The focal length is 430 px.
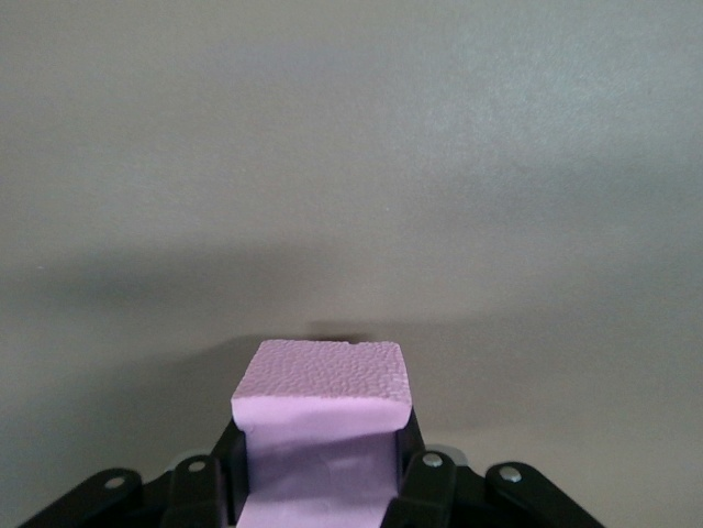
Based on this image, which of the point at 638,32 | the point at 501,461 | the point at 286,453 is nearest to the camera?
the point at 286,453

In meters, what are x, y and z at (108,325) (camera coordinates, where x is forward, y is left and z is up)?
(0.220, 0.128, -0.031)

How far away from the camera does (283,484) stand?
5.48 inches

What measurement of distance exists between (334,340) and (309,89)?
12.6 centimetres

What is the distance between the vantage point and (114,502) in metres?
0.098

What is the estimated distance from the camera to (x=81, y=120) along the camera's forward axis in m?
0.202

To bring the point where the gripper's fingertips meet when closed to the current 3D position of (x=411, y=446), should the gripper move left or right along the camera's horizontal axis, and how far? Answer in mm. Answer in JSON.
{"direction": "right", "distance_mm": 28}

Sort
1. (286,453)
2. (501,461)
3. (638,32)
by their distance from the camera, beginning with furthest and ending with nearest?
1. (501,461)
2. (638,32)
3. (286,453)

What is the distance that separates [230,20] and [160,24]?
0.106 feet

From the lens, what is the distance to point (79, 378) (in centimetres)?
22.5

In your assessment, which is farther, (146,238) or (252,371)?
(146,238)

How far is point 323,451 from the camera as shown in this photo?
0.452 ft

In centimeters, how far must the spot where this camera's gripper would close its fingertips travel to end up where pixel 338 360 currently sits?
2.4

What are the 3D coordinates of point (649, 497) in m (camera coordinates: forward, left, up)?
(0.245, -0.171, -0.135)

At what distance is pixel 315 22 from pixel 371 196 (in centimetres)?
8.4

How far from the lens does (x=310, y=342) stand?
0.180m

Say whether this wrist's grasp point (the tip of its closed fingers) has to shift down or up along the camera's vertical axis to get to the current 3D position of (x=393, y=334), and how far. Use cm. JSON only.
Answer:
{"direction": "up", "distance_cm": 2.3}

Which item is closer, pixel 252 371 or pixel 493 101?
pixel 252 371

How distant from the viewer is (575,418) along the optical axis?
0.235m

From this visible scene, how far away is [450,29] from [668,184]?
13.4cm

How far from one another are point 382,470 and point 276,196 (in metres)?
0.133

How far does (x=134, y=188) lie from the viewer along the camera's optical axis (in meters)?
0.208

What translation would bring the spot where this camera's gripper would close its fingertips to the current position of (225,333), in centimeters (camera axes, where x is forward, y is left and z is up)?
(5.8, 5.6, 2.4)

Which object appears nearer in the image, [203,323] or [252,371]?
[252,371]

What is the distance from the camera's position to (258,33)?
0.646 ft

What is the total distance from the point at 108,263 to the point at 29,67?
0.097 m

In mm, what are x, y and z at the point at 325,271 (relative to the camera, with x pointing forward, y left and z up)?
(218, 15, -3)
